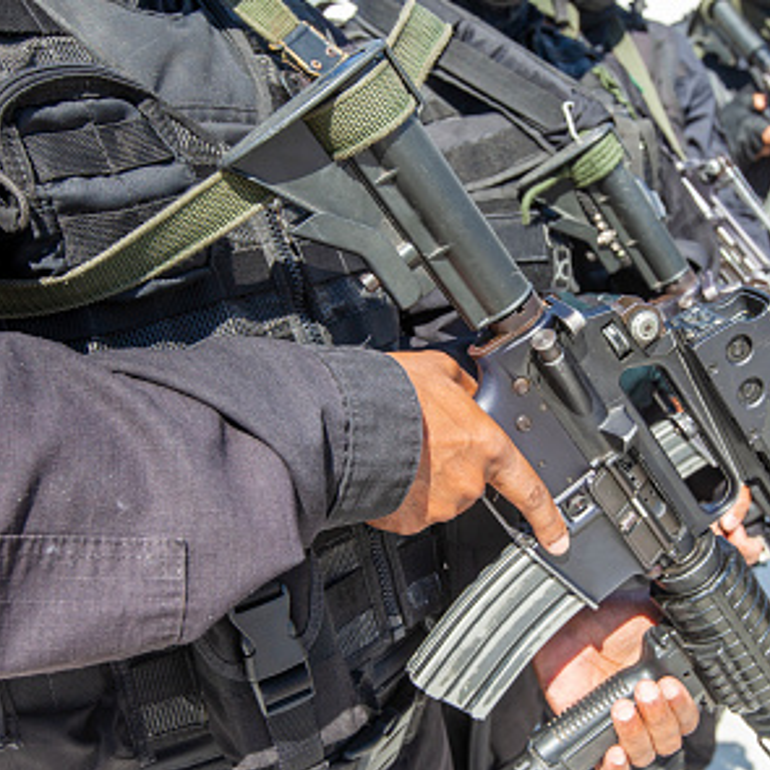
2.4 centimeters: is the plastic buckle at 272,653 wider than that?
Yep.

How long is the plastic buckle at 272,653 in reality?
7.9 centimeters.

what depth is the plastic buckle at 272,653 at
80.3 centimeters.

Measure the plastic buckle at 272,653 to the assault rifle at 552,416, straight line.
29.5 centimeters.

